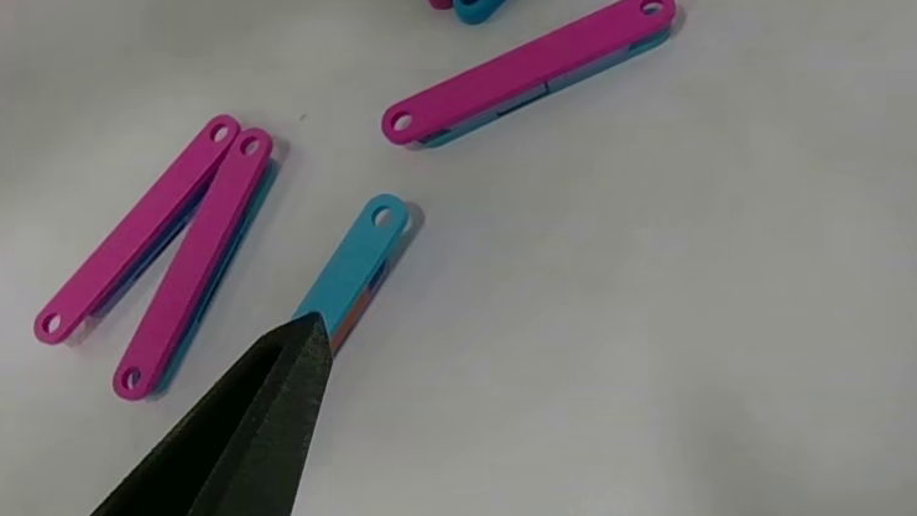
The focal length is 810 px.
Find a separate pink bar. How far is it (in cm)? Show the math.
Location: (637, 17)
Edge pixels: (385, 133), (673, 1)
Size in pixels = √((673 - 385)² + (133 - 1)²) = 317 px
True size ≈ 12.8 cm
Depth = focal length · true size / size in pixels = 810 · 12.8 / 317 = 32.7 cm
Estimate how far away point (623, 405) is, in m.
0.28
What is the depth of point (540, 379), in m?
0.29
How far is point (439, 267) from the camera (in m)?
0.32
